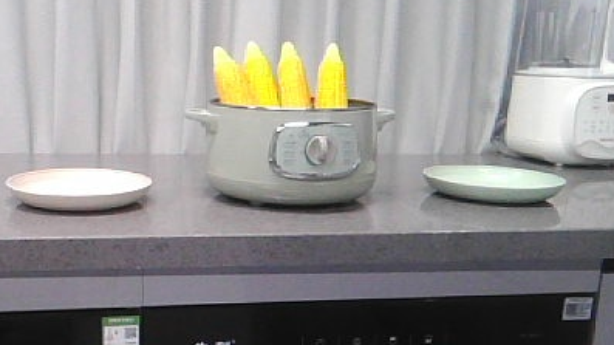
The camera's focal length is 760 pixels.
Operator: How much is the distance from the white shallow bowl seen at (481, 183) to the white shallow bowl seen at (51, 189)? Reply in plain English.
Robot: 26.0 inches
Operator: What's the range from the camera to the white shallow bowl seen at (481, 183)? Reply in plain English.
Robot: Approximately 47.4 inches.
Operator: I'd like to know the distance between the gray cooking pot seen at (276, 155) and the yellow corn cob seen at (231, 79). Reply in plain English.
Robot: Roughly 6.8 inches.
